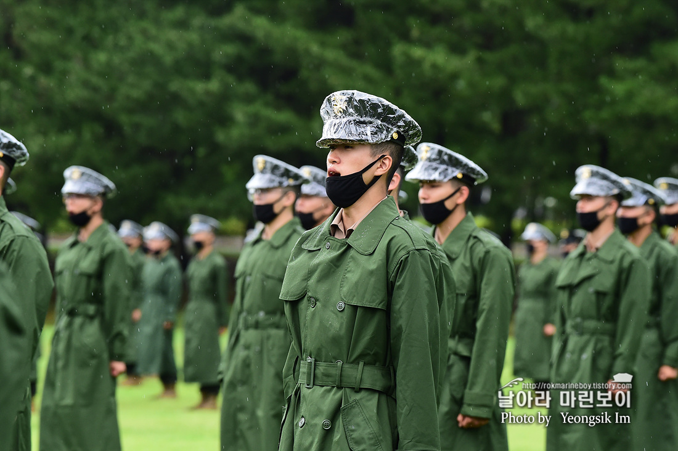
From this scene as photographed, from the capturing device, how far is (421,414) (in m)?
7.59

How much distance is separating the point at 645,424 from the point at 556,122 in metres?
32.7

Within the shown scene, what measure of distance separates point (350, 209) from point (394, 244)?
0.51 meters

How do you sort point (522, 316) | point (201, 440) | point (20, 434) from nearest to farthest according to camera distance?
point (20, 434)
point (201, 440)
point (522, 316)

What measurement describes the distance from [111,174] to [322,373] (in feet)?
159

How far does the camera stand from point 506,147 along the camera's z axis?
5200cm

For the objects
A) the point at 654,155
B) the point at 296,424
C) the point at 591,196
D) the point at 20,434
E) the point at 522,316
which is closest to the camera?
the point at 296,424

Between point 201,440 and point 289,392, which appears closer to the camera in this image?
point 289,392

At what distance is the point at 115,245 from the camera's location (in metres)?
17.1

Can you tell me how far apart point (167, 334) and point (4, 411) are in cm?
2538

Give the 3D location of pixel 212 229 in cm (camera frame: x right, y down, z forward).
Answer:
(-219, 7, 3177)

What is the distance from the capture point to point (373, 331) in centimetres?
786

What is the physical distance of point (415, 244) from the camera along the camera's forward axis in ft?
26.2

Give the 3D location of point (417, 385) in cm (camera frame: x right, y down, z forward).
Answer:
(33, 67, 765)

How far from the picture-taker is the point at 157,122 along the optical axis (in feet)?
181

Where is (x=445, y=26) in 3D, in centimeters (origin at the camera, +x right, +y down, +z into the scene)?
(303, -566, 5181)

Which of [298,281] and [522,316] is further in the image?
[522,316]

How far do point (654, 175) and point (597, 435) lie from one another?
34.7 meters

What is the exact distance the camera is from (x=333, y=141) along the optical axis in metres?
8.32

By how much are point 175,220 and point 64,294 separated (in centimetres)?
4297

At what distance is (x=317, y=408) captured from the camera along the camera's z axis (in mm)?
7871

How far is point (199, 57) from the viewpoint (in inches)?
2133
